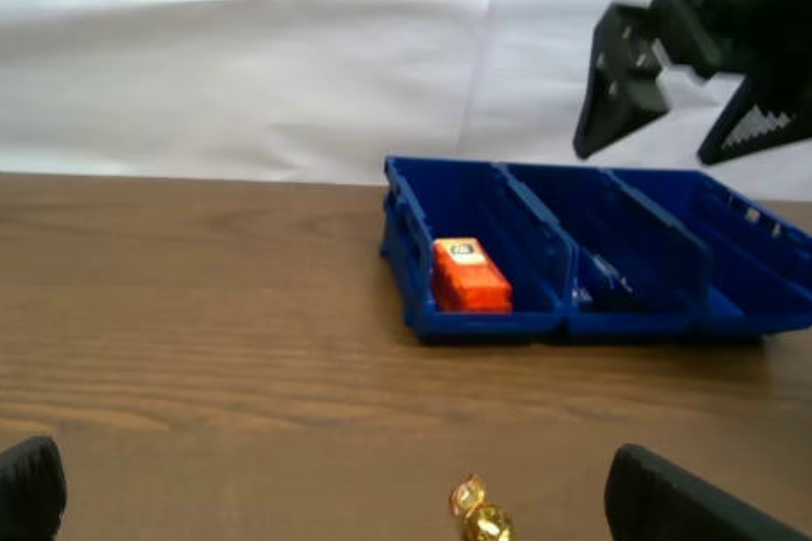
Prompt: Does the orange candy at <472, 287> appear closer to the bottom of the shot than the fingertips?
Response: No.

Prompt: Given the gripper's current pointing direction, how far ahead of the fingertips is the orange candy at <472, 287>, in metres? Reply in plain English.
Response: Along where the gripper points, the separation between its tips and the orange candy at <472, 287> is 0.275 metres.

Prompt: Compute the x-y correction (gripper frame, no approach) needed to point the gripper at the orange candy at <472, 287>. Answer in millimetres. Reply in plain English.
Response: To line the gripper up with the orange candy at <472, 287> in its own frame, it should move 84 millimetres to the right and 110 millimetres down.

